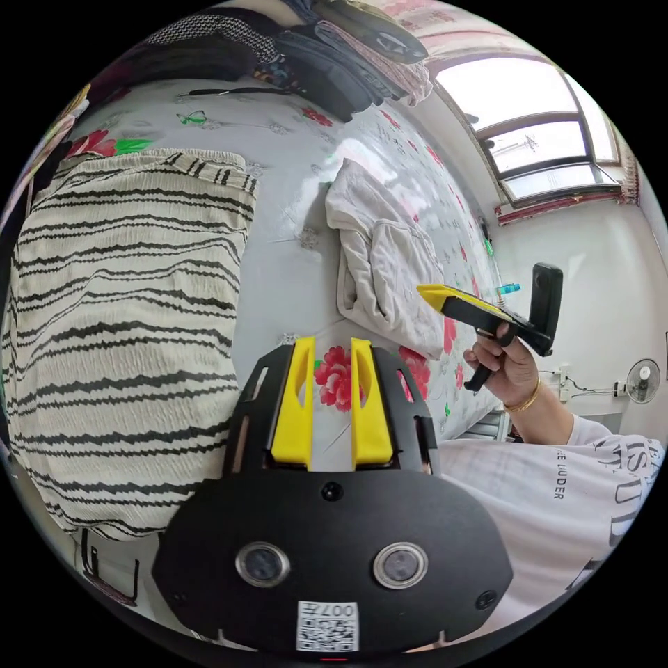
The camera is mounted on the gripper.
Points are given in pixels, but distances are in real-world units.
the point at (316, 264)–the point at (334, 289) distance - 4 centimetres
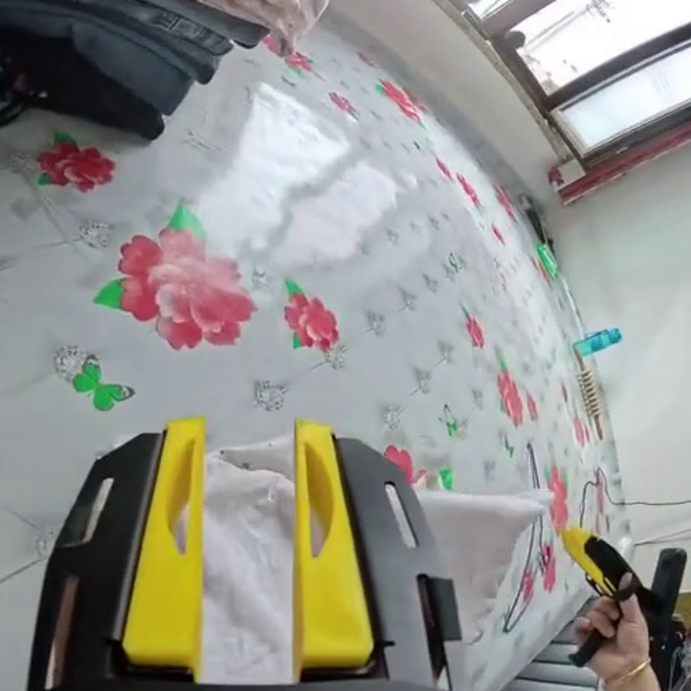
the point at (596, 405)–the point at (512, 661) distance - 131 centimetres
